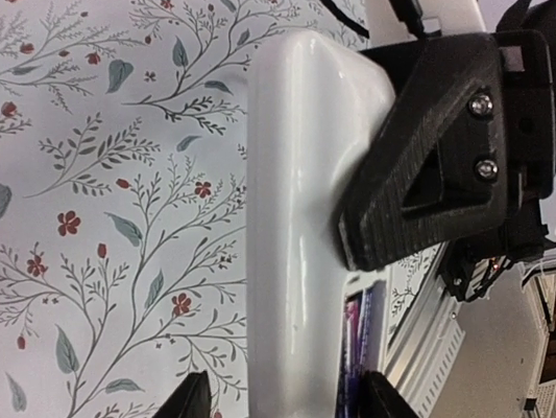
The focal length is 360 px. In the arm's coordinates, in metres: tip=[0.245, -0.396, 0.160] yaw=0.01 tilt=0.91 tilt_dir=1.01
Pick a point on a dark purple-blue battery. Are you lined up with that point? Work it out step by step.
Dark purple-blue battery: pixel (355, 374)
Spot straight below the gripper: (285, 391)
Error right in the image ≈ 0.010 m
Error up in the image ≈ 0.006 m
Image right, in the arm's axes = (cos(yaw), sin(yaw)) = (cos(0.01), sin(0.01)) = (1.000, 0.010)
Image up, in the arm's axes = (-sin(yaw), cos(yaw)) = (-0.010, 1.000)
Move = error right × image right + error up × image up = 0.010 × (1.000, 0.010) + 0.006 × (-0.010, 1.000) = (0.010, 0.006) m
New position = tip + move = (0.245, -0.396) + (0.010, 0.006) = (0.255, -0.390) m
Distance to move = √(0.010² + 0.006²) = 0.012 m
Lined up (within 0.02 m)? 0.012 < 0.02, so yes
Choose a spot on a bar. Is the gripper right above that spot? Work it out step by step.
Bar: pixel (303, 233)
Spot straight below the gripper: (285, 391)
Error right in the image ≈ -0.018 m, ignoring height (the point only appears right of the landing spot because of the viewpoint)
Error up in the image ≈ 0.038 m
Image right, in the arm's axes = (cos(yaw), sin(yaw)) = (cos(0.01), sin(0.01)) = (1.000, 0.010)
Image up, in the arm's axes = (-sin(yaw), cos(yaw)) = (-0.010, 1.000)
Move = error right × image right + error up × image up = -0.018 × (1.000, 0.010) + 0.038 × (-0.010, 1.000) = (-0.018, 0.038) m
New position = tip + move = (0.245, -0.396) + (-0.018, 0.038) = (0.227, -0.358) m
Distance to move = √((-0.018)² + 0.038²) = 0.042 m
Lined up (within 0.02 m)? 0.042 ≥ 0.02, so no
